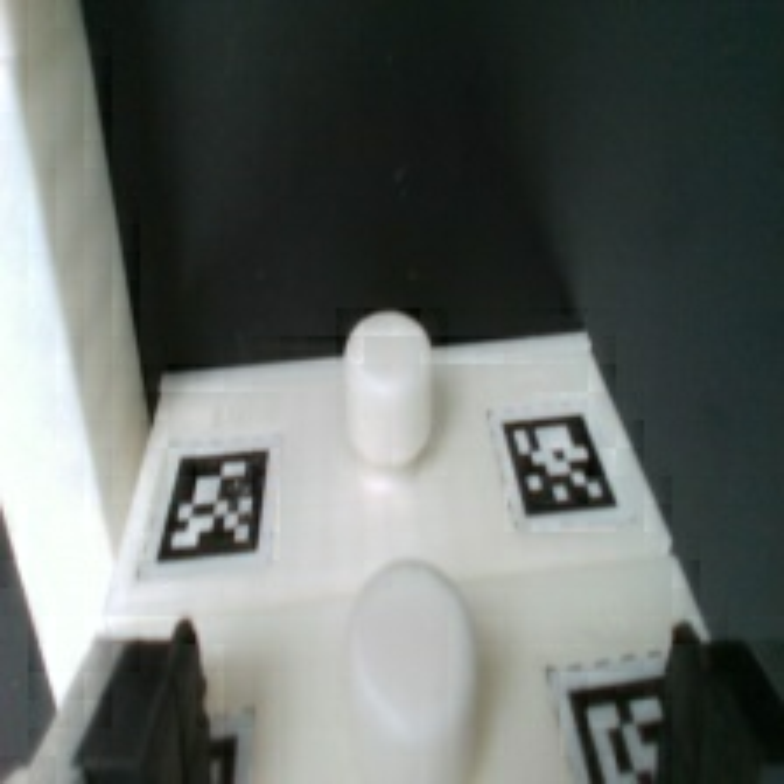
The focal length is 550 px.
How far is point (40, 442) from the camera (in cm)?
11.4
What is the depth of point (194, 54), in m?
0.119
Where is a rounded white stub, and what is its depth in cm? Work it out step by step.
Position in the image: (386, 355)
Endpoints: (348, 390), (428, 390)
Apparent span = 428 - 348 = 80 px
Actual span ≈ 1.7 cm
Distance = focal length · actual span / apparent span = 550 · 1.7 / 80 = 11.7 cm
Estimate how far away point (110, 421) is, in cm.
12.5
